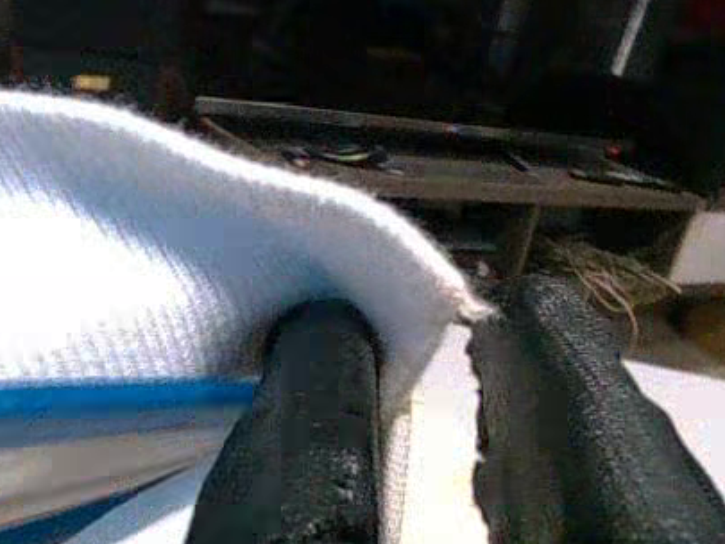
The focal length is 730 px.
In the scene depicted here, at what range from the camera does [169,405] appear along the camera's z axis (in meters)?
0.09

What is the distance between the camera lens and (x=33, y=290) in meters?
0.08

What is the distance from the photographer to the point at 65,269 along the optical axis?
84 millimetres

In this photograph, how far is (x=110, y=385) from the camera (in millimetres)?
84

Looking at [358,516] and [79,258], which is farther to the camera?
[79,258]

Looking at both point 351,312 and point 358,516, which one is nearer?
point 358,516

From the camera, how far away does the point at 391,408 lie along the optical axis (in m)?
0.09

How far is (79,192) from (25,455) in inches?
1.22

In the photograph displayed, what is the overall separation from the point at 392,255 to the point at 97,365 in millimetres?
37

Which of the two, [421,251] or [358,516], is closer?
[358,516]

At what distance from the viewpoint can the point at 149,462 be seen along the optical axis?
92 mm

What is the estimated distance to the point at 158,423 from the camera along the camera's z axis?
0.288 feet

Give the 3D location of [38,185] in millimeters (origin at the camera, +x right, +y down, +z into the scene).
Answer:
(-37, -10, 83)

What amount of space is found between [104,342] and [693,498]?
2.50 inches

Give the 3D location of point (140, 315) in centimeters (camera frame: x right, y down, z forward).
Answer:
(-2.6, 0.5, 8.6)

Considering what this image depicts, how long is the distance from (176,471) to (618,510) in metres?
0.06

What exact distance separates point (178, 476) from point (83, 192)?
1.56 inches

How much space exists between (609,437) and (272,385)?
33 millimetres

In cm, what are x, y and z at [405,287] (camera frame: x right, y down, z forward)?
(0.5, 0.2, 8.5)

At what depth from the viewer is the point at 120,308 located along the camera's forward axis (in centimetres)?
8.6

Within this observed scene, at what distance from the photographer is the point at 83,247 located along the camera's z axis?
0.09 meters
